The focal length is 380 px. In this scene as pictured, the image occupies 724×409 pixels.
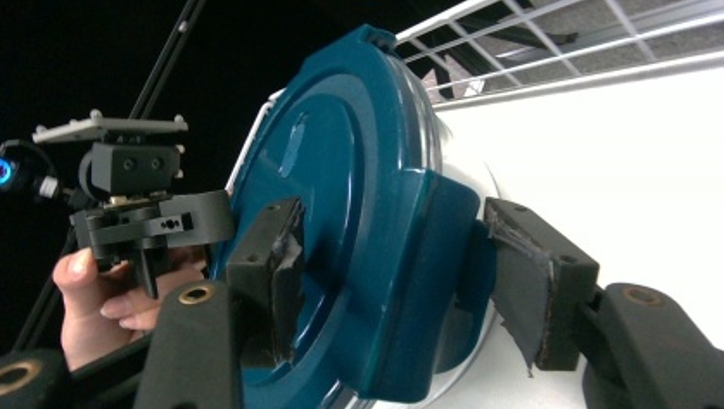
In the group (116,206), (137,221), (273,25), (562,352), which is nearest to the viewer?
(562,352)

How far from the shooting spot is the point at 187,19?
3.455 feet

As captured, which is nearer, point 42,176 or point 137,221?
point 137,221

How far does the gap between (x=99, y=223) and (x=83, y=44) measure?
1.050 metres

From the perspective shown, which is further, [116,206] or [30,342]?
[30,342]

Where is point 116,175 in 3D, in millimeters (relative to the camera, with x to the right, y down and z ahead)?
(-149, -18, 226)

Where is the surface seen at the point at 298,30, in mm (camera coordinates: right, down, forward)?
(-209, -572, 1227)

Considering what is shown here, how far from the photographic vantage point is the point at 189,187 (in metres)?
1.102

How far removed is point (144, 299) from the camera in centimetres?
22.5

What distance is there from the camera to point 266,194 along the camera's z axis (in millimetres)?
204

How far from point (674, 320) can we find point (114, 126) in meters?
0.264

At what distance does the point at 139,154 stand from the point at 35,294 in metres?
0.984

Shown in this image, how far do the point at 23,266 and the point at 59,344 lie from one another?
21.2 cm

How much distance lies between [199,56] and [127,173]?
39.26 inches

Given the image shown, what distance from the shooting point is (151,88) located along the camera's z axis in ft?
3.330

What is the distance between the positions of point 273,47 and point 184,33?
0.265m

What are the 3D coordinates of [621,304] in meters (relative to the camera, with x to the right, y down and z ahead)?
(0.044, 0.017, 0.064)

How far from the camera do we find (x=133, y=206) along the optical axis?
0.747 ft

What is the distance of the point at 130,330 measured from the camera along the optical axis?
243 mm

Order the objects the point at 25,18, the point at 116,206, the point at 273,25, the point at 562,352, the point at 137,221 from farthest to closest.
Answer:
the point at 273,25 → the point at 25,18 → the point at 116,206 → the point at 137,221 → the point at 562,352

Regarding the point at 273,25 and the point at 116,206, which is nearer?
the point at 116,206

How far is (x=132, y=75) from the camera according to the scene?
1.007 metres

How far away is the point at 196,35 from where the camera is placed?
1.073 m
